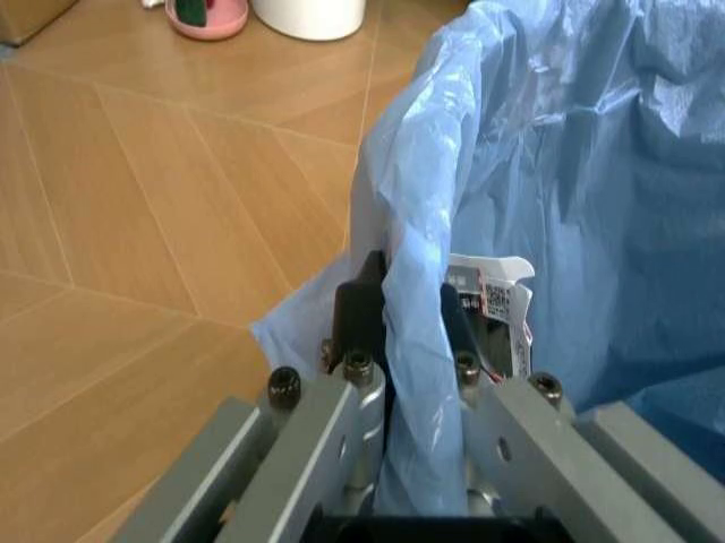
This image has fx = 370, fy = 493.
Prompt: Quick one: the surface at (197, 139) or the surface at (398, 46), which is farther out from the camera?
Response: The surface at (398, 46)

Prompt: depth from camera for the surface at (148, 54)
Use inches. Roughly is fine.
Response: 35 inches

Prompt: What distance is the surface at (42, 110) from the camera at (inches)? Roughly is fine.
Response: 29 inches

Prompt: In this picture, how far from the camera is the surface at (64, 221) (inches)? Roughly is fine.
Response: 24 inches

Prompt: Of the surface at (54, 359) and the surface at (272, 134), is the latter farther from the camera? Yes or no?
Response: Yes

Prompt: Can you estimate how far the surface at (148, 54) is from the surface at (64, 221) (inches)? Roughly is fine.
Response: 17 inches

